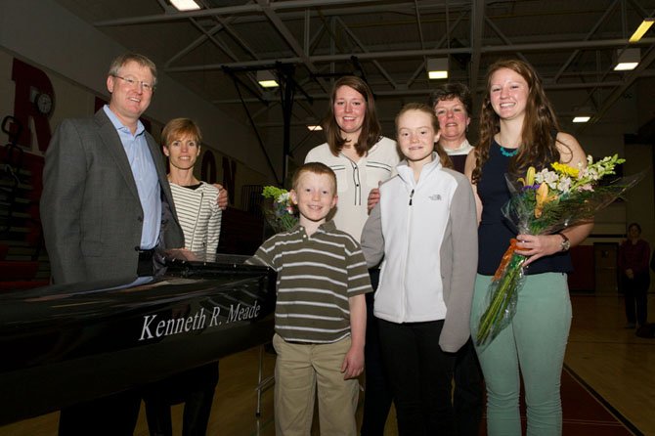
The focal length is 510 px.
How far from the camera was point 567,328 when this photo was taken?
1.51 m

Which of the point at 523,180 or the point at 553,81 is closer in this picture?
the point at 523,180

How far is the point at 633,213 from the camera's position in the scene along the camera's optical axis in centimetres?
1472

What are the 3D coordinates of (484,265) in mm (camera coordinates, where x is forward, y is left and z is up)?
(1656, -507, -153)

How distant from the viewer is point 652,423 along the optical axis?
2.91 m

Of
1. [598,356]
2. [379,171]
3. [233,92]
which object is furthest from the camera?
[233,92]

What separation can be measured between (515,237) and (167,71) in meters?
10.3

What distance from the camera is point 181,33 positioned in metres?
10.9

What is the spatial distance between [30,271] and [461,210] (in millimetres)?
5634

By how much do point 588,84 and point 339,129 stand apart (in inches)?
416

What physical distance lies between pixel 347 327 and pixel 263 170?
13.8m

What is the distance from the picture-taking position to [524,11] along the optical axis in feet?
34.2

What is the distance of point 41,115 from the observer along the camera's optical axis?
7270 millimetres

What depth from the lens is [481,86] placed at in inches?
467

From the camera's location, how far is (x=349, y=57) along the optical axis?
32.1 ft

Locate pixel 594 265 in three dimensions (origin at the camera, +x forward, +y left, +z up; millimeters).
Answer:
(14609, -7619, -1351)

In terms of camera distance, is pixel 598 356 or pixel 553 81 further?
pixel 553 81

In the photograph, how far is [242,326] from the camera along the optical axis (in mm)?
1491

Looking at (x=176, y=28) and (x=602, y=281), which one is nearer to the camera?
(x=176, y=28)

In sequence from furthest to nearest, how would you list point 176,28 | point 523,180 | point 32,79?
point 176,28, point 32,79, point 523,180

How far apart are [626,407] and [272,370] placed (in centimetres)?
250

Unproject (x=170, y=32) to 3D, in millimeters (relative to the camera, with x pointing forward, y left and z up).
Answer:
(10562, 3233, 3817)

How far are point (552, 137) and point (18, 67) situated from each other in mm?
7376
